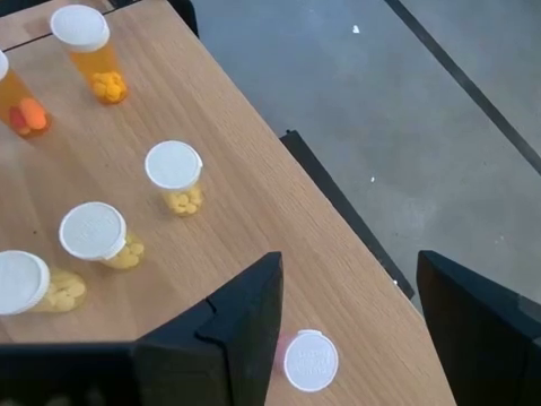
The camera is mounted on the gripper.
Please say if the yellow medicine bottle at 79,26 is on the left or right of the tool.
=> left
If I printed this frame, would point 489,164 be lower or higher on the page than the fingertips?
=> higher
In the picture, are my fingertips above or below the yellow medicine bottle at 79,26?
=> below
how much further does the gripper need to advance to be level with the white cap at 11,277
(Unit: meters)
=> 0.034 meters
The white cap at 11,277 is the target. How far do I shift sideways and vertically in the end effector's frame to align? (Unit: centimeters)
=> 14.0 centimeters to the left and 2.7 centimeters down
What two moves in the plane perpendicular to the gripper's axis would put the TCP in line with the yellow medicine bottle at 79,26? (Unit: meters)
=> 0.140 meters to the left and 0.076 meters up
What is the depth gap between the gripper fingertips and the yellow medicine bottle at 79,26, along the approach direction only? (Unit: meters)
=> 0.118 meters
